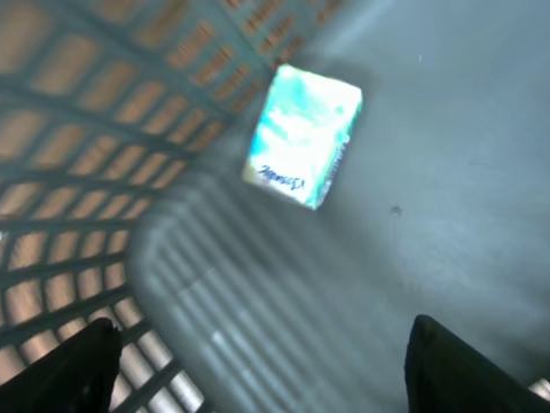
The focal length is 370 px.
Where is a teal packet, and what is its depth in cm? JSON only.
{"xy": [313, 104], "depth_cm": 22.1}
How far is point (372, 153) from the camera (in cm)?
23.5
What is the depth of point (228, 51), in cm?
18.9
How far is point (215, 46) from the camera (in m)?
0.180
